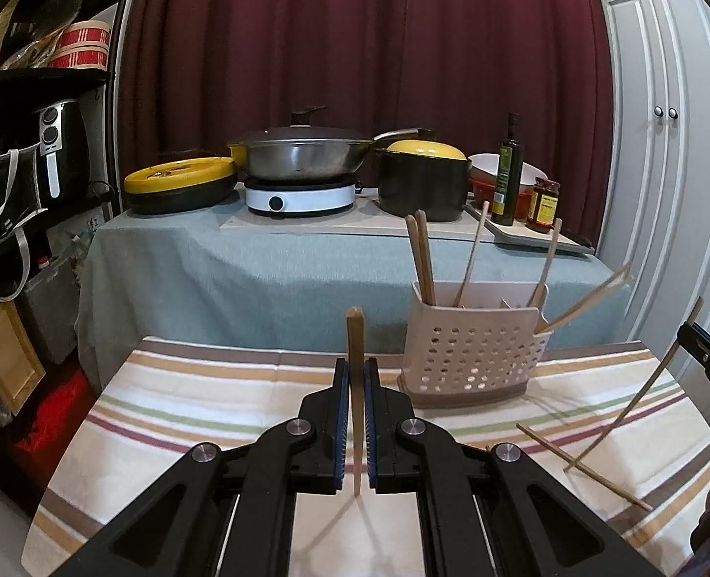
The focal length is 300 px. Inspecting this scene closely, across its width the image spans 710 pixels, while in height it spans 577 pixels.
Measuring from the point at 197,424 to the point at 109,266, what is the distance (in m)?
0.457

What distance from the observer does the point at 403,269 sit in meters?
0.530

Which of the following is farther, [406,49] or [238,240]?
[406,49]

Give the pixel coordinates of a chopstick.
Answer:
[355,342]

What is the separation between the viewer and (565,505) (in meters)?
0.041

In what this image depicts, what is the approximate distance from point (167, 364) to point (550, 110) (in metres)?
1.288

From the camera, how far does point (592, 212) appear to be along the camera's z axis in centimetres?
79.2

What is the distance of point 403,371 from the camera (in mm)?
368

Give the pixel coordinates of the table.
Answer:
(660, 422)

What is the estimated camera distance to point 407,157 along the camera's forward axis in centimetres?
58.1

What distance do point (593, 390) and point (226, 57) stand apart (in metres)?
1.265

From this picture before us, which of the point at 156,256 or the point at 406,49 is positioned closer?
the point at 156,256

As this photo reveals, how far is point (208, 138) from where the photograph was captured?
34.12 inches

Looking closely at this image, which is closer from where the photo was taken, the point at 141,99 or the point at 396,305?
the point at 396,305

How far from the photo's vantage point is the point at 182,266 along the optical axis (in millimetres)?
515

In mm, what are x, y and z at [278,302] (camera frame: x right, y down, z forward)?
(-137, 24, 529)

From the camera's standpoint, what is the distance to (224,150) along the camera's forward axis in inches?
34.51

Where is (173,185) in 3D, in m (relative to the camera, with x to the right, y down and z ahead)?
(-0.374, -0.213, 0.517)

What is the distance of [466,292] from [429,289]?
94 millimetres
